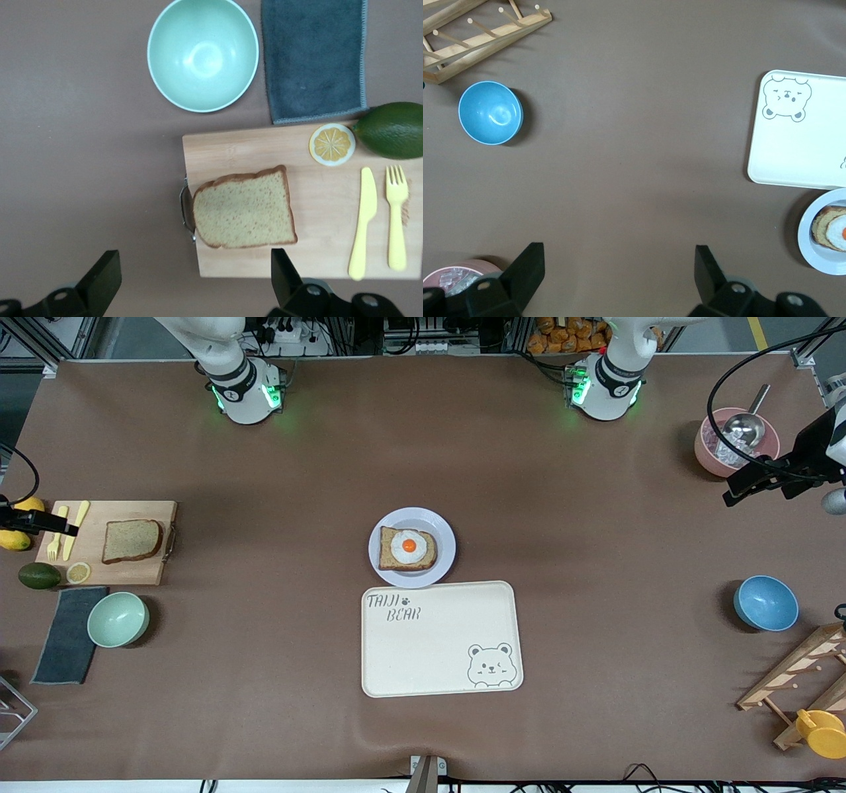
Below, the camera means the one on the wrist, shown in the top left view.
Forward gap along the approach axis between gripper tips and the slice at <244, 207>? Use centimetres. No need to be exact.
20 centimetres
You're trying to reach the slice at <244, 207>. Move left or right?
right
